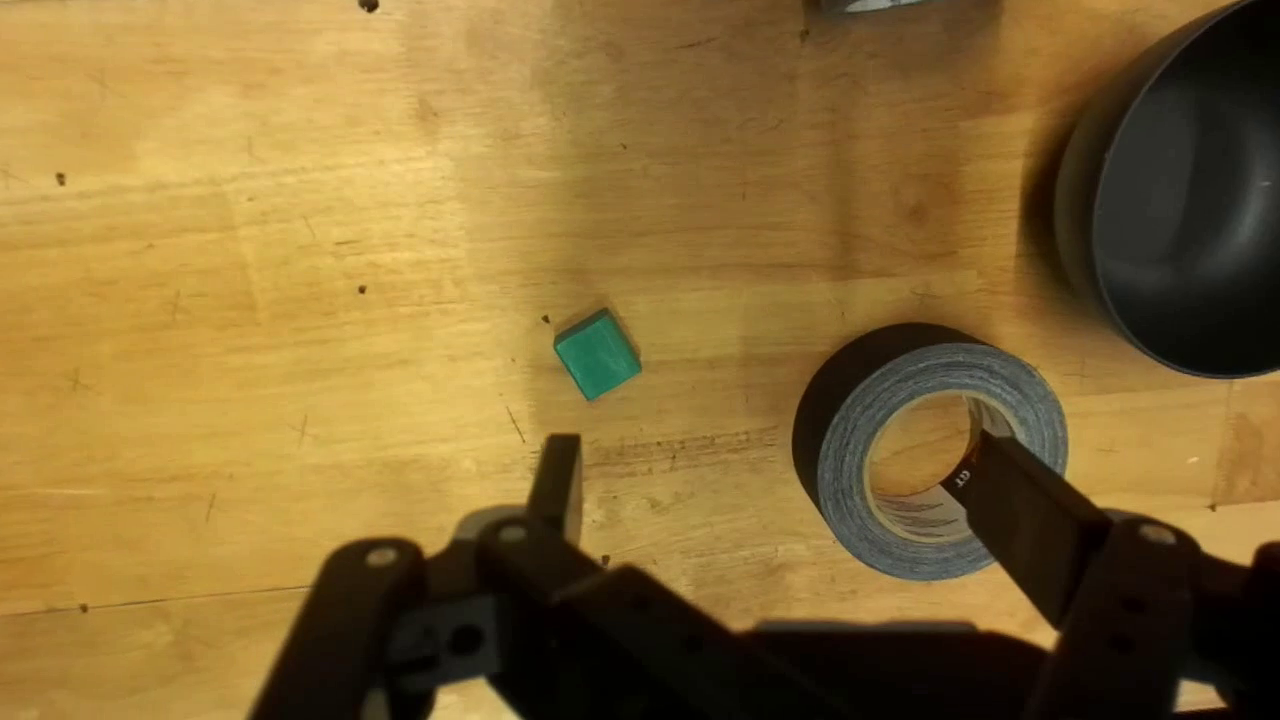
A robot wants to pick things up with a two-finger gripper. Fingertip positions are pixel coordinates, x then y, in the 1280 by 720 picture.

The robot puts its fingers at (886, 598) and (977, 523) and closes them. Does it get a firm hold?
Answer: No

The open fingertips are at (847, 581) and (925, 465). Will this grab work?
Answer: Yes

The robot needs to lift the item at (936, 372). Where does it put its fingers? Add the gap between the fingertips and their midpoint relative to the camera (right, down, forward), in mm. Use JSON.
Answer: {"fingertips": [[813, 535], [877, 468]], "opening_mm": 51, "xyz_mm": [110, 76, 401]}

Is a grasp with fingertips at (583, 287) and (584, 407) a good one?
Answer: Yes

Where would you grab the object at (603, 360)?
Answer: [[552, 375], [642, 322]]

